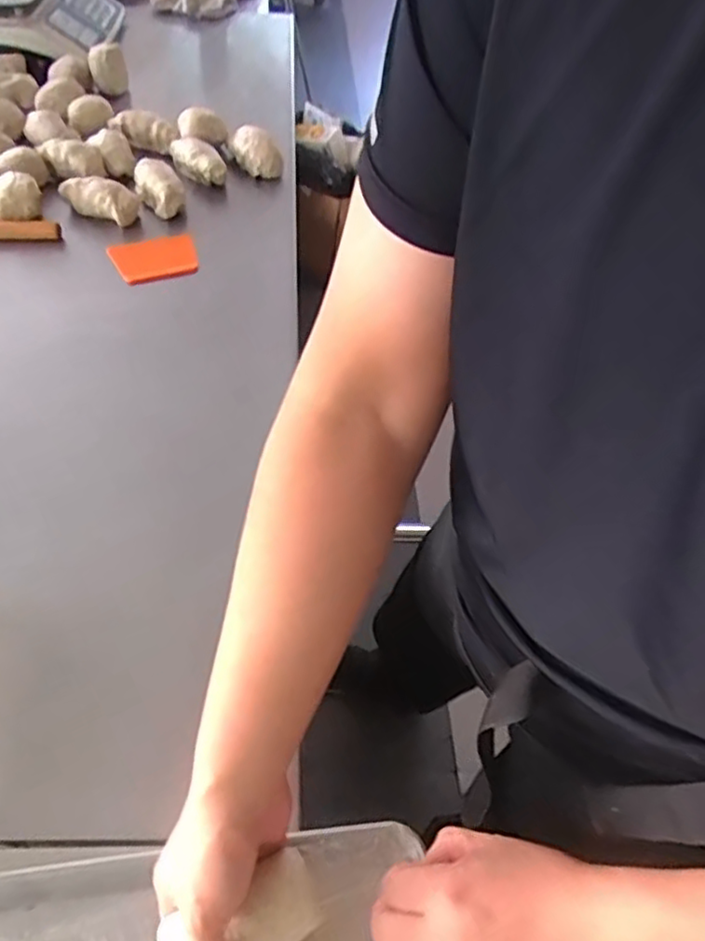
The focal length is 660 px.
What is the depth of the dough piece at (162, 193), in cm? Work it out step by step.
Opposite edges: (140, 159), (178, 216)
Actual size ≈ 11.4 cm
Size in the image = √((178 − 140)² + (216 − 159)²) = 69 px
Depth = focal length × actual size ÷ size in the image = 660 × 11.4 ÷ 69 = 109.0 cm
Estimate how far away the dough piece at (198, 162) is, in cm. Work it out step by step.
Opposite edges: (170, 147), (226, 175)
Actual size ≈ 11.0 cm
Size in the image = √((226 − 170)² + (175 − 147)²) = 63 px
Depth = focal length × actual size ÷ size in the image = 660 × 11.0 ÷ 63 = 115.2 cm
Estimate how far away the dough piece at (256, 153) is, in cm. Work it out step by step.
Opposite edges: (256, 126), (256, 179)
Actual size ≈ 9.5 cm
Size in the image = 179 − 126 = 53 px
Depth = focal length × actual size ÷ size in the image = 660 × 9.5 ÷ 53 = 118.3 cm
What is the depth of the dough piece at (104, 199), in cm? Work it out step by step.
Opposite edges: (58, 187), (140, 209)
Actual size ≈ 13.6 cm
Size in the image = √((140 − 58)² + (209 − 187)²) = 85 px
Depth = focal length × actual size ÷ size in the image = 660 × 13.6 ÷ 85 = 105.6 cm
